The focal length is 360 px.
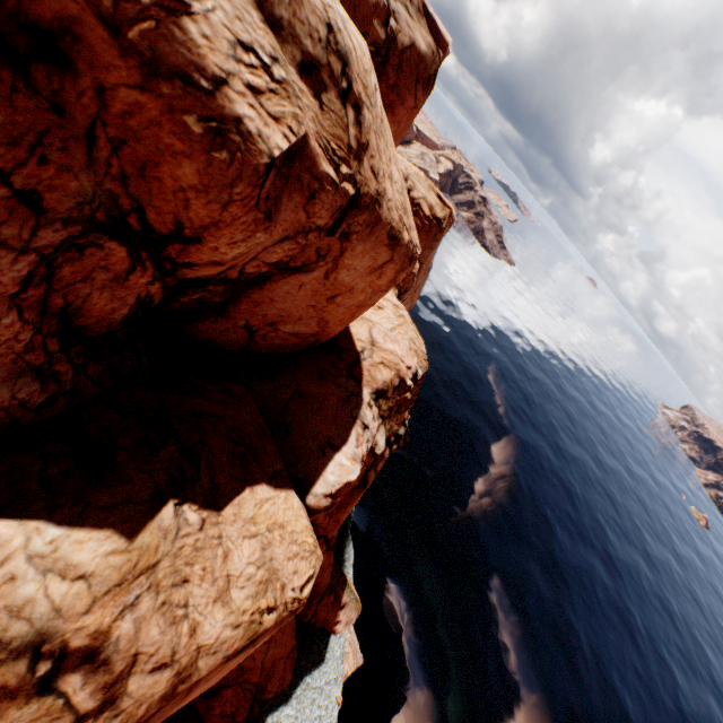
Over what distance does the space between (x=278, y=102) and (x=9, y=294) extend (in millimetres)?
7149

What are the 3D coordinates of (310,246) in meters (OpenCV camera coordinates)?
(-1.90, -4.23, 13.35)

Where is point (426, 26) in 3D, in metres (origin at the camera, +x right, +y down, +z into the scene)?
(3.21, -16.56, 17.88)

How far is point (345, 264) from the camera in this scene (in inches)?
591

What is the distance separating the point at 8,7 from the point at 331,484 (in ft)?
55.5

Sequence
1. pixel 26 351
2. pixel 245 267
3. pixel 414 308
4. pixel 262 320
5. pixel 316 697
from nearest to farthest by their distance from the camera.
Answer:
pixel 26 351
pixel 245 267
pixel 262 320
pixel 316 697
pixel 414 308

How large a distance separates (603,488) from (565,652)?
45.6m

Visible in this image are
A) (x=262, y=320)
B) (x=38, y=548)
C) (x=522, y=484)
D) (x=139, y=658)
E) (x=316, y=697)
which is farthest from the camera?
(x=522, y=484)

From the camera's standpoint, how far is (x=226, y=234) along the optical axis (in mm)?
9070

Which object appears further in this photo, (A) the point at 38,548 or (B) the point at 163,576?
(B) the point at 163,576

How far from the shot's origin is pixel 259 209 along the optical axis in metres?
9.60

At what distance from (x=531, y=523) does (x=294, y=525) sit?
4954 cm

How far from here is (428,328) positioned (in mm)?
65000

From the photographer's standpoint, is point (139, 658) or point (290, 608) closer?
point (139, 658)

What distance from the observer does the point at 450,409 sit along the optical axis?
54.8m

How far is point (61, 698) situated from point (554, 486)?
230ft

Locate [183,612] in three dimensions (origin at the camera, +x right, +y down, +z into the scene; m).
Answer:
(-4.72, 6.67, 9.59)

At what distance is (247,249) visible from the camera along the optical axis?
9922 mm

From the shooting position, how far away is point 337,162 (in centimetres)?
1119

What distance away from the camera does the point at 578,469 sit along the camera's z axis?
74.4 m

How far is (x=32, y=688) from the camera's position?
6.89 metres

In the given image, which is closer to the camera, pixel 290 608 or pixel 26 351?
pixel 26 351

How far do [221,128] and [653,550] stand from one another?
105 metres
